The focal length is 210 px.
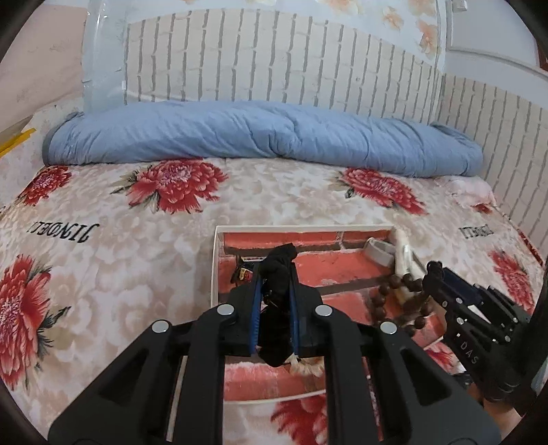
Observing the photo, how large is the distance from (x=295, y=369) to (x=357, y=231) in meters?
0.260

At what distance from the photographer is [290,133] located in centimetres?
60.0

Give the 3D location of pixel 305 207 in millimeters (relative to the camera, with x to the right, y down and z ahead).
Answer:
(65, -22, 436)

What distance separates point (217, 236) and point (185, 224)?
0.095 meters

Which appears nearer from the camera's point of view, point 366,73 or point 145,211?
point 145,211

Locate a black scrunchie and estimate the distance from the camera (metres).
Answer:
(279, 263), 0.112 metres

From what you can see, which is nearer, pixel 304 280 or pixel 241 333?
pixel 241 333

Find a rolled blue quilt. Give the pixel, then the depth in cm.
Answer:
(260,136), 58.3 cm

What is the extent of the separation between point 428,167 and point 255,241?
2.527ft

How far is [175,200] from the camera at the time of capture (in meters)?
0.411

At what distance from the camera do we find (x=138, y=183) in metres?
0.452

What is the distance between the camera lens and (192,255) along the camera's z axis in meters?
0.297

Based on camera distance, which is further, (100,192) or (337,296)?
(100,192)

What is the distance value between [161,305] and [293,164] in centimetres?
52.0

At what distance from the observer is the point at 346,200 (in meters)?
0.486

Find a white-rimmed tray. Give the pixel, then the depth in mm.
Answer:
(214,259), 259 mm

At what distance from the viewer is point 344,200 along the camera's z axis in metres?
0.486

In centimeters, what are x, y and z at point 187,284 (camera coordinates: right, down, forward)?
(-11.4, 8.8, 25.4)

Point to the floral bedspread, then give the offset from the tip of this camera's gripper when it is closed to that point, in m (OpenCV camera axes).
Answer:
(113, 259), offset (-0.252, 0.031, 0.127)

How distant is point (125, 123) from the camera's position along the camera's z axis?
0.513m

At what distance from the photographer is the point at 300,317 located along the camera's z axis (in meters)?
0.073
